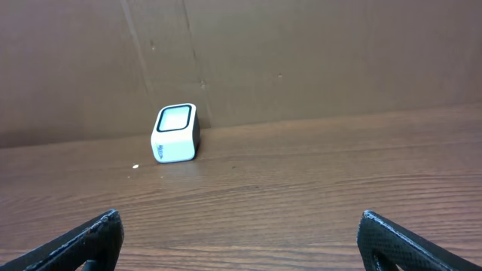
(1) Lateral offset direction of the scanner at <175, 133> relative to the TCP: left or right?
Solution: Left
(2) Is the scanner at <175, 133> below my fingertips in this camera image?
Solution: No
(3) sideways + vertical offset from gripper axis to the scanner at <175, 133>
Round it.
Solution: 0.13 meters left and 0.14 meters down
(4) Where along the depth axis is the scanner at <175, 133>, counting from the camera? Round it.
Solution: 0.51 meters
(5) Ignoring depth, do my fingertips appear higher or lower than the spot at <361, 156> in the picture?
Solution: Lower
